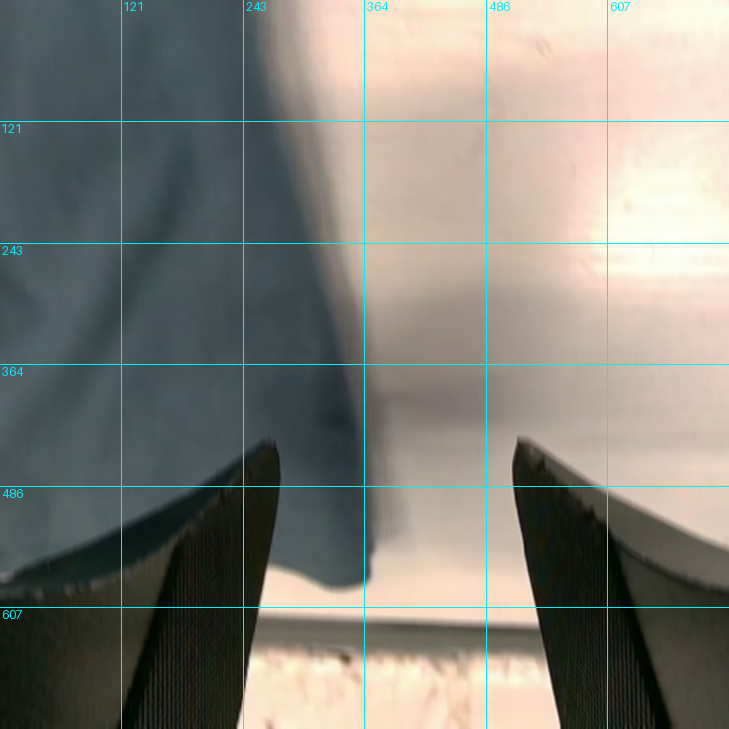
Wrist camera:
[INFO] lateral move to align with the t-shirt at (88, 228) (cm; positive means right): -8.1
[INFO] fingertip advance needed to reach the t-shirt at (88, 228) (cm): 4.6
